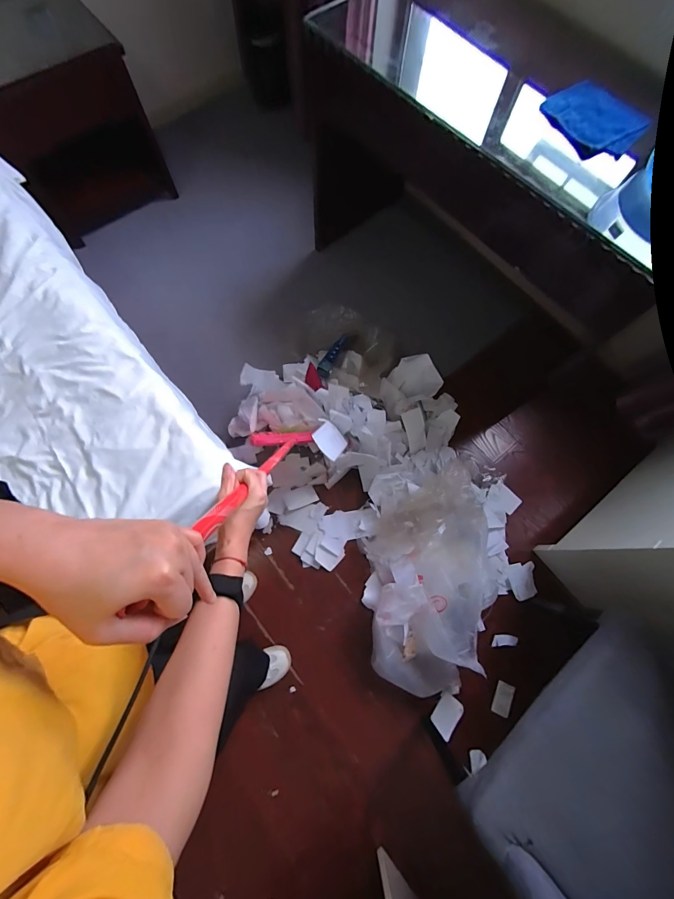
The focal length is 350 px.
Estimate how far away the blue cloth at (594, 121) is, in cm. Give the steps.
Edges: (557, 92), (625, 153)
Physical span ≈ 21.7 cm
Apparent span = √((625 − 557)² + (153 − 92)²) = 91 px
Distance from the camera = focal length × physical span / apparent span = 350 × 21.7 / 91 = 83.5 cm
